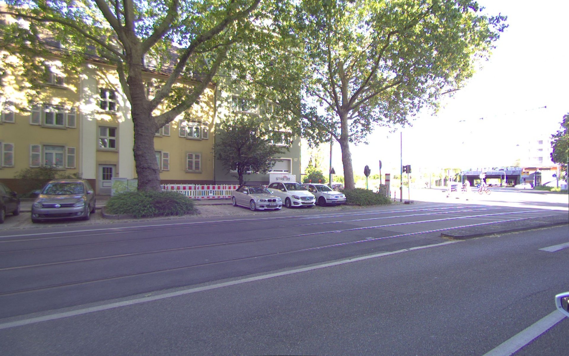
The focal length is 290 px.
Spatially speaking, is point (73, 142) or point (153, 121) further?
point (73, 142)

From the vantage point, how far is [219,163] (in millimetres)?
27892

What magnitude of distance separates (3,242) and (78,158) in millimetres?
18495

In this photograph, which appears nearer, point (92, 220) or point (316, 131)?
point (92, 220)

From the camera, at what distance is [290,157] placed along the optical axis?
32356mm

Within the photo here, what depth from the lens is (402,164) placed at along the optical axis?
79.8 ft

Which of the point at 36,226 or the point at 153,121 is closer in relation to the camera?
the point at 36,226

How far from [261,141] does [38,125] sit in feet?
53.3

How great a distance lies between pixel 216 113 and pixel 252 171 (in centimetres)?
813

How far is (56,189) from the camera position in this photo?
1243 centimetres

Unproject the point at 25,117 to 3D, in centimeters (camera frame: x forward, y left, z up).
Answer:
(2064, 1848, 426)

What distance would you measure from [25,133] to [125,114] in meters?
6.51

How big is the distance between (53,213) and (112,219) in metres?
1.90

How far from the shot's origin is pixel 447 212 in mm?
13316

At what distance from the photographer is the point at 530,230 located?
8850mm

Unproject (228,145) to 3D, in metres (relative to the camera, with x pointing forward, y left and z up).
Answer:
(24.54, 4.91, 2.77)

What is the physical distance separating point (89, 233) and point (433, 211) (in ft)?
44.6

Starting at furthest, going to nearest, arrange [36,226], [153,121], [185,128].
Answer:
[185,128]
[153,121]
[36,226]

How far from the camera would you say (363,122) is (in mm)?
25226

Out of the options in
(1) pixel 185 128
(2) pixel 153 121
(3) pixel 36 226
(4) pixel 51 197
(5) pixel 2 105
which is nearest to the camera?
(3) pixel 36 226

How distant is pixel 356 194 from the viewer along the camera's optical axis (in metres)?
20.2

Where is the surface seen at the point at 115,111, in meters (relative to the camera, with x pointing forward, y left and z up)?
(23.48, 13.76, 5.30)

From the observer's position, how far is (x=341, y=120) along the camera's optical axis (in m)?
23.1
